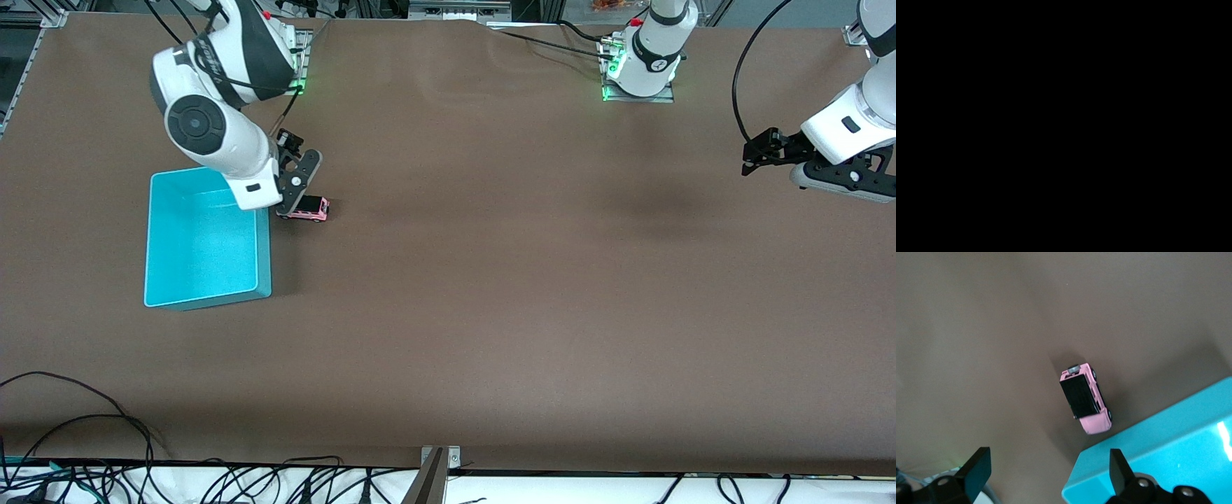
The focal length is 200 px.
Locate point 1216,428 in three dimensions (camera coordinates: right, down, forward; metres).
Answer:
(0.248, 0.082, 0.330)

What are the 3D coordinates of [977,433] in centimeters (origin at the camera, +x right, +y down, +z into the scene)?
(-19.8, 12.3, 45.6)

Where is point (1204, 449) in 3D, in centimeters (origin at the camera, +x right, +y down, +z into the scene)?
(24.0, 12.2, 34.5)

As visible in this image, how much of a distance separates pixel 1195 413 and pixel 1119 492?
207 millimetres

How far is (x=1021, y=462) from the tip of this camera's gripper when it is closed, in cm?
32.8

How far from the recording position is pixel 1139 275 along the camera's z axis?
0.955 ft

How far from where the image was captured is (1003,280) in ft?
1.11

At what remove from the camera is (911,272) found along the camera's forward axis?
0.37 m

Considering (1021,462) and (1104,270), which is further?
(1021,462)

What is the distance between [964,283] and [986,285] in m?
0.04

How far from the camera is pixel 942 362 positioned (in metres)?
0.42

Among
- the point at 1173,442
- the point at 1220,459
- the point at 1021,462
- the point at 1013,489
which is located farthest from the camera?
the point at 1013,489

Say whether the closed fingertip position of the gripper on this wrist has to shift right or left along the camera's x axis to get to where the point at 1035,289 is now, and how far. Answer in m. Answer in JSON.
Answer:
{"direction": "left", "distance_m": 0.038}

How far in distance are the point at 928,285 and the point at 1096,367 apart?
0.34 meters

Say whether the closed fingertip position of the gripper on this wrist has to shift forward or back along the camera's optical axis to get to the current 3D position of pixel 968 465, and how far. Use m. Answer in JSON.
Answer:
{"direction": "back", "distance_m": 0.042}

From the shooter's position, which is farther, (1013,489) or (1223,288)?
(1013,489)

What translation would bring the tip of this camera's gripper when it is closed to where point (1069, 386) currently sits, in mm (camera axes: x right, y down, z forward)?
(18, -47, 161)

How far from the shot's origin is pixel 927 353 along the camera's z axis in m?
0.42

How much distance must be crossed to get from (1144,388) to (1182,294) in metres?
0.15

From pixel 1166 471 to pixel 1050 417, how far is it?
0.786 feet

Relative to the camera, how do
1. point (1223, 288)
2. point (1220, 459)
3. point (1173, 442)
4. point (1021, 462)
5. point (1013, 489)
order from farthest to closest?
point (1013, 489), point (1021, 462), point (1220, 459), point (1223, 288), point (1173, 442)

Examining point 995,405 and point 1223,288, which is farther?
point 995,405

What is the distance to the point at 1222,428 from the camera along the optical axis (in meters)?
0.33

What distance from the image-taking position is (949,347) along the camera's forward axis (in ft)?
1.32

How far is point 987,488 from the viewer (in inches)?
20.01

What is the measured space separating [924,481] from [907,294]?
0.49 m

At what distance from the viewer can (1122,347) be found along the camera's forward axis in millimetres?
328
